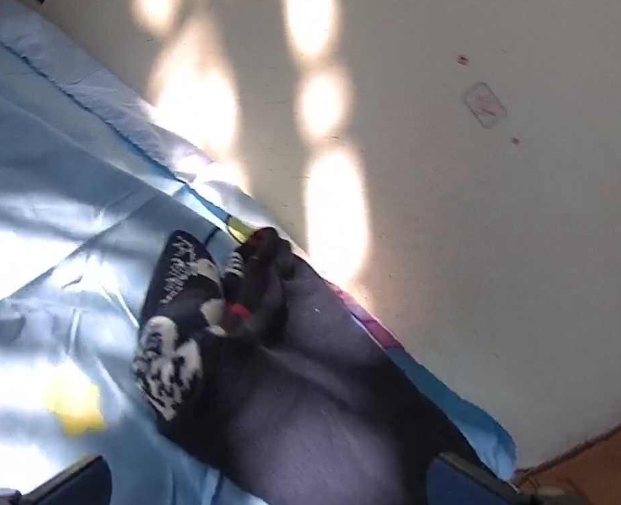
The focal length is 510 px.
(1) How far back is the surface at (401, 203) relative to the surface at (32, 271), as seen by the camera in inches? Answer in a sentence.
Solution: The distance from the camera to the surface at (401, 203) minus the distance to the surface at (32, 271) comes out to 8.9 inches.
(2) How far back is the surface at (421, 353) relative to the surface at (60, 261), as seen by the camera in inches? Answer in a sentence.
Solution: The distance from the camera to the surface at (421, 353) minus the distance to the surface at (60, 261) comes out to 10.2 inches.
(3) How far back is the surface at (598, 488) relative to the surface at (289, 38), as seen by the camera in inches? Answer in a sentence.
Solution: The distance from the camera to the surface at (598, 488) minus the distance to the surface at (289, 38) comes out to 4.3 inches.
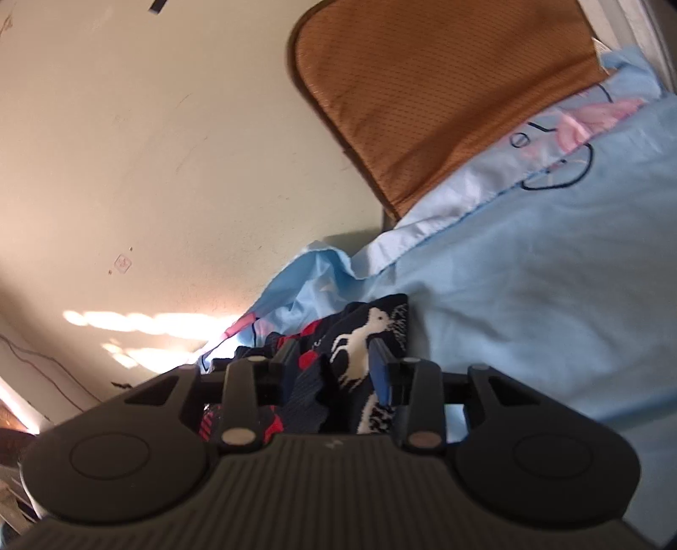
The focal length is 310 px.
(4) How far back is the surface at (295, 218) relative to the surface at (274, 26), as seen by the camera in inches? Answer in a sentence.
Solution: The distance from the camera to the surface at (295, 218) minus the distance to the surface at (274, 26) comes out to 4.9 inches.
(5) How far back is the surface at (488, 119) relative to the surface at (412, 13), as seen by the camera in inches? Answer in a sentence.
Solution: The distance from the camera to the surface at (488, 119) minus the distance to the surface at (412, 13) comes out to 2.0 inches.
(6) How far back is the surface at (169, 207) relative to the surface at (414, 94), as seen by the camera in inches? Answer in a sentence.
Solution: The distance from the camera to the surface at (169, 207) minus the distance to the surface at (414, 94) comes out to 3.7 inches.
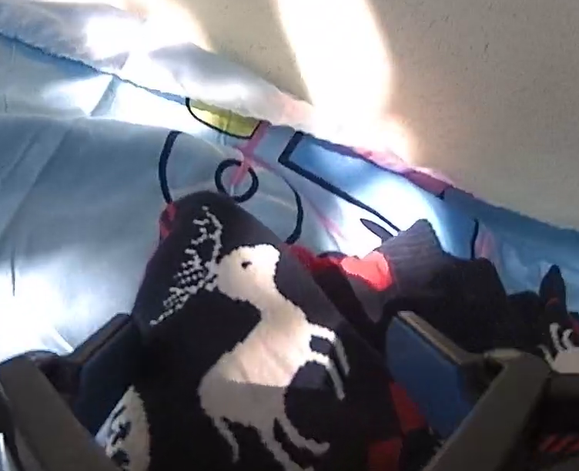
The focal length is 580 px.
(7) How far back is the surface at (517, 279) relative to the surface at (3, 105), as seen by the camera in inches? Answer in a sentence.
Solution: The distance from the camera to the surface at (517, 279) minus the distance to the surface at (3, 105) comes out to 5.7 inches.
